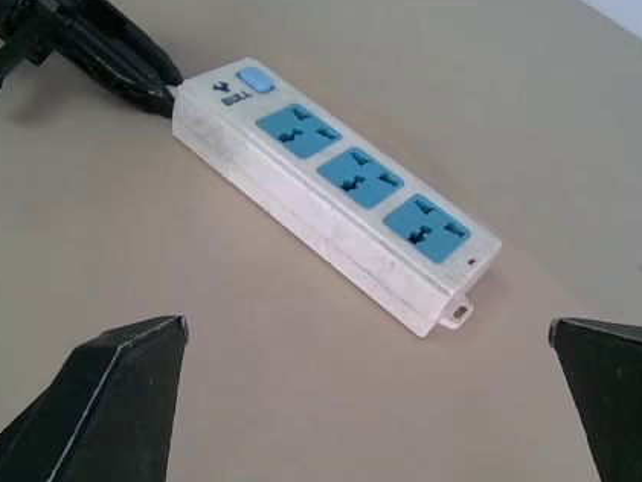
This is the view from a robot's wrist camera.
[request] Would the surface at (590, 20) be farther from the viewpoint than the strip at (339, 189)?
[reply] yes
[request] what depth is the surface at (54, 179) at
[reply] Depth: 29.6cm.
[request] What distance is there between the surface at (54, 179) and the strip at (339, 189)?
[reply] Straight line: 14.0cm.
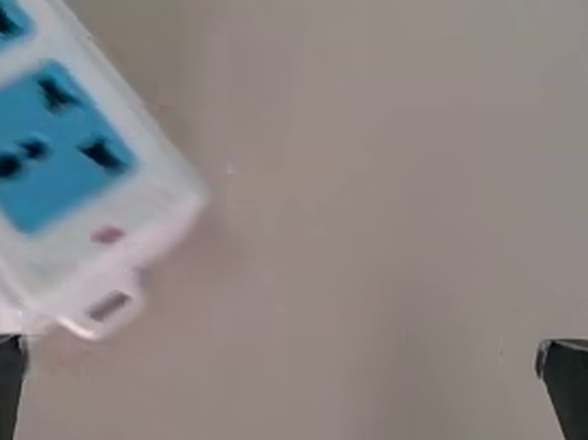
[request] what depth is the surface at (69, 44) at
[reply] Depth: 20.5cm.
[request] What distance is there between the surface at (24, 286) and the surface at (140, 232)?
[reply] Straight line: 3.1cm.
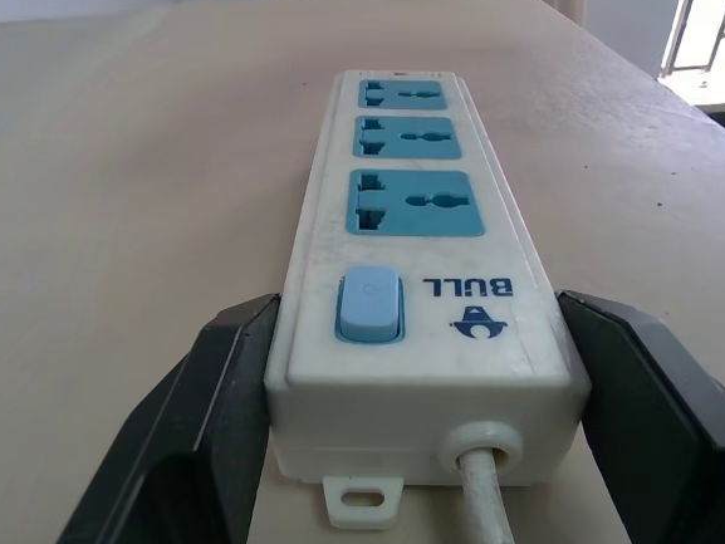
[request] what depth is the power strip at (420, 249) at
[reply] Depth: 11.1cm.
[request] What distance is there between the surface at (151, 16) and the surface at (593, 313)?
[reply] Straight line: 58.2cm.
